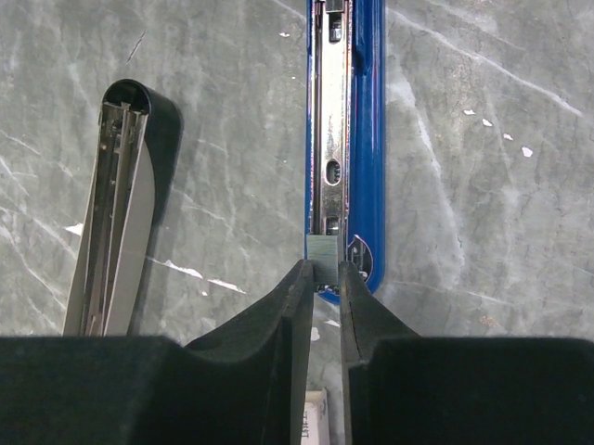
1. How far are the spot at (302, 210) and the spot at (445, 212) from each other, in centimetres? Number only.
6.7
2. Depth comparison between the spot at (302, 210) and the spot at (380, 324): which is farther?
spot at (302, 210)
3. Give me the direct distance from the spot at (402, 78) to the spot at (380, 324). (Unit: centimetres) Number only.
12.4
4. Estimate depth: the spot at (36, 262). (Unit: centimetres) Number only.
24.9
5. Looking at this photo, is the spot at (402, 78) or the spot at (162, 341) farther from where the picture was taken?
spot at (402, 78)
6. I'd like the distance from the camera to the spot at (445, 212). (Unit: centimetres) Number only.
17.2
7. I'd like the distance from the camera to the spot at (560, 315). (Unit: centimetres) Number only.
16.2
